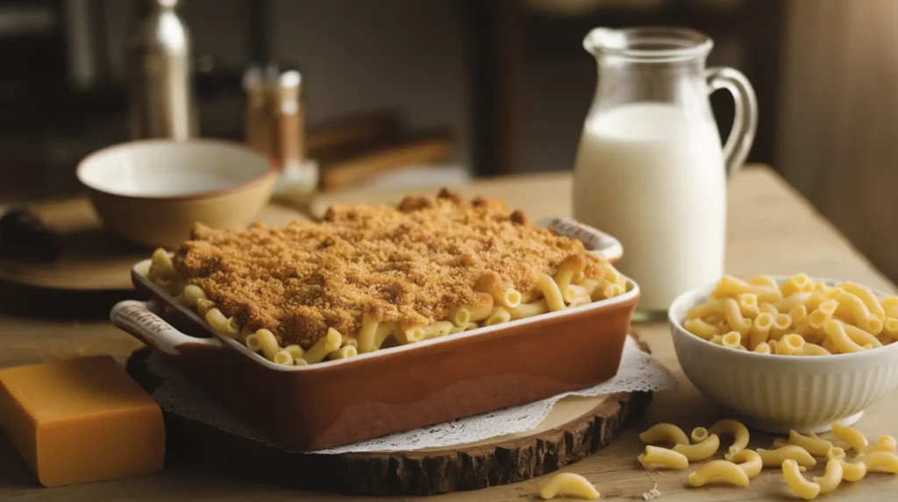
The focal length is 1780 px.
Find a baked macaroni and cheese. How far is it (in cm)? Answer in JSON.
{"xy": [380, 276], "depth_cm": 105.6}
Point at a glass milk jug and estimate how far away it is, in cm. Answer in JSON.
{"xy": [659, 157], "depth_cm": 121.1}
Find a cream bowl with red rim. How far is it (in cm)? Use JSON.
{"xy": [175, 187], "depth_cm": 140.4}
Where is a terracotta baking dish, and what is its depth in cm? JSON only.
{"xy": [395, 371], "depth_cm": 100.8}
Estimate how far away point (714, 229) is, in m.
1.242
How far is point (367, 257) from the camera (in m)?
1.096
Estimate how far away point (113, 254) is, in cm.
133.8
